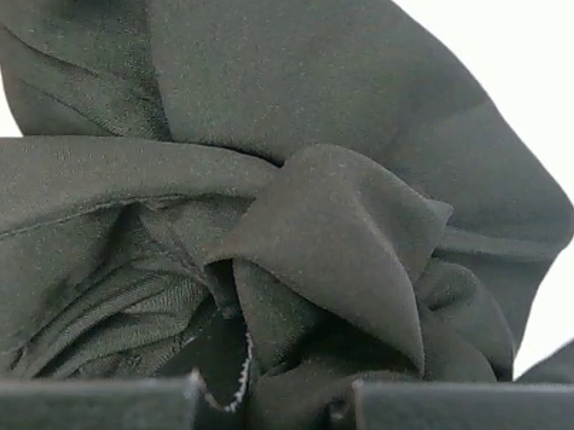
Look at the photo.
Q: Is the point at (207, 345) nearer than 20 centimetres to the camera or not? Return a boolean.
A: true
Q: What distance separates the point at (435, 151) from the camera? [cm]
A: 15.7
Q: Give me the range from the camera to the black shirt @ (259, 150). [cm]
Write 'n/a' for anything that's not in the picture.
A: 14.5
